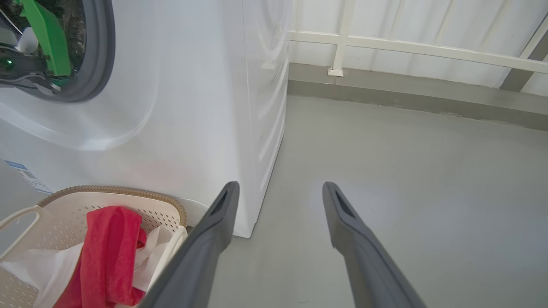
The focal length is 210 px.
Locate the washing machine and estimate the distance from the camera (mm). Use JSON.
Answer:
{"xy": [192, 106], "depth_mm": 247}

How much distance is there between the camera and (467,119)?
2.932 ft

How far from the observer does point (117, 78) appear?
26.4 cm

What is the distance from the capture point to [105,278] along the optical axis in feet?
1.15

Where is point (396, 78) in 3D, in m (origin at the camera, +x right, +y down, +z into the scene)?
(0.616, -0.463, 1.030)

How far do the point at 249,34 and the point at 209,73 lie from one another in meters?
0.07

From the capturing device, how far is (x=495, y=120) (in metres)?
0.88

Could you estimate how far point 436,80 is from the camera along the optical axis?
1.02 metres

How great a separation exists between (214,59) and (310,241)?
1.368ft

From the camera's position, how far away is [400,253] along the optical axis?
46.5cm

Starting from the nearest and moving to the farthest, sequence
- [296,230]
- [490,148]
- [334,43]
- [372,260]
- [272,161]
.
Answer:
[372,260] → [296,230] → [272,161] → [490,148] → [334,43]

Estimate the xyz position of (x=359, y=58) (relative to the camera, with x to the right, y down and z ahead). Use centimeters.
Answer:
(44.6, -57.4, 106.3)

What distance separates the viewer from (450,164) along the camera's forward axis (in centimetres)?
68.4

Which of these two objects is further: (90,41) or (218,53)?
(90,41)

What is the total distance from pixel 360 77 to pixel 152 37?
3.376 ft

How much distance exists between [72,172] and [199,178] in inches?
11.77

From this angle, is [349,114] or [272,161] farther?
[349,114]

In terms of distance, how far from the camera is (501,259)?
17.71 inches
